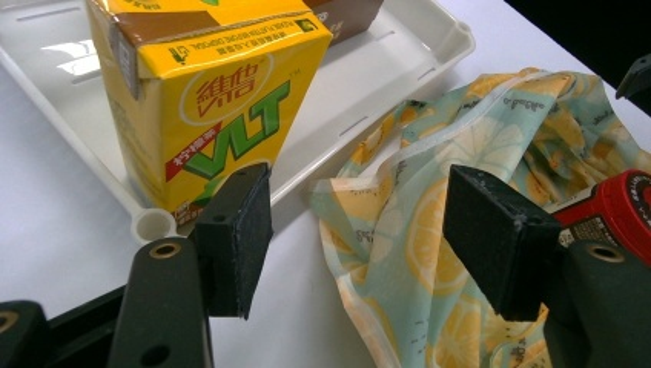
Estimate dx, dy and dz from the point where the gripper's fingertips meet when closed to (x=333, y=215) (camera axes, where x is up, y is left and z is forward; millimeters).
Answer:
(-15, 5, 69)

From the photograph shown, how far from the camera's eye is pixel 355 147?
0.207 meters

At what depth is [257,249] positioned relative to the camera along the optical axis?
0.088 metres

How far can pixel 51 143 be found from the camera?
175mm

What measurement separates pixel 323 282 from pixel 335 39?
0.652 ft

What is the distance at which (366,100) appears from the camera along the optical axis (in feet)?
0.878

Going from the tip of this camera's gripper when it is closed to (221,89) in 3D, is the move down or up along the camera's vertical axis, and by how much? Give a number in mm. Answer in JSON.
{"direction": "up", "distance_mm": 32}

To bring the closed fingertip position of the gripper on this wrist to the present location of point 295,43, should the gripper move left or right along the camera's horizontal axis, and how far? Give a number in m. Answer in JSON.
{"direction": "left", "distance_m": 0.020}

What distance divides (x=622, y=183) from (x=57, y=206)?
32.1 cm

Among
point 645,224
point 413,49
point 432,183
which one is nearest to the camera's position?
point 432,183

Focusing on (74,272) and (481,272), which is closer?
(481,272)

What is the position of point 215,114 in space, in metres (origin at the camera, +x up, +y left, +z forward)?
(0.024, 0.038, 0.116)

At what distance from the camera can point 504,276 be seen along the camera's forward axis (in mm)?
74

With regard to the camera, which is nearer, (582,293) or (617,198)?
(582,293)

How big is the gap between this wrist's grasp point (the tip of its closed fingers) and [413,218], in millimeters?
43

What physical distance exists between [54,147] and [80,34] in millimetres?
83

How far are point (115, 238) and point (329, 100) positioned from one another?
16.6 centimetres

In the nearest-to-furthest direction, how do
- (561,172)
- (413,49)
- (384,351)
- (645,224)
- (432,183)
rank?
(384,351), (432,183), (645,224), (561,172), (413,49)

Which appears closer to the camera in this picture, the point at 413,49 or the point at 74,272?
the point at 74,272

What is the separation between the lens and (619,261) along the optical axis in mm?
63

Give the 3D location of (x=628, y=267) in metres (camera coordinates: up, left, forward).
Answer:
(-0.015, -0.056, 0.061)

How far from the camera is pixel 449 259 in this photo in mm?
135

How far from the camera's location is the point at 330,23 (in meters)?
0.248

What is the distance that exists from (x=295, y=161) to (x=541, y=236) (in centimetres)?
16.4

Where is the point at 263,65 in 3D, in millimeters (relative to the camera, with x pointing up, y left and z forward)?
(39, 20, 108)

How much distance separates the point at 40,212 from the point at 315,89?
18.2cm

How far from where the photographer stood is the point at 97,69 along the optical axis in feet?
0.657
